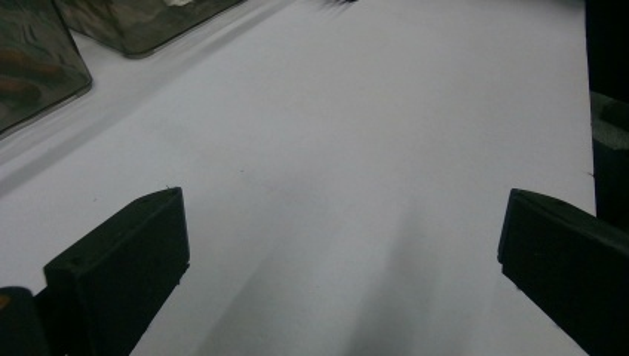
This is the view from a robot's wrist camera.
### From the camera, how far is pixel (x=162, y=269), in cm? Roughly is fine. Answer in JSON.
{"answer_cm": 7}

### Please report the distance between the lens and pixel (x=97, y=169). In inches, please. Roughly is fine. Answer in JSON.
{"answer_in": 6}

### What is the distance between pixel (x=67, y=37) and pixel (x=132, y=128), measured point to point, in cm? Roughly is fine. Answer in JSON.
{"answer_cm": 5}

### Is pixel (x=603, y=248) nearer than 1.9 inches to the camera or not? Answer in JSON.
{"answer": false}

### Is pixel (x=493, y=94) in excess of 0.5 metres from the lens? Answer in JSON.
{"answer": false}

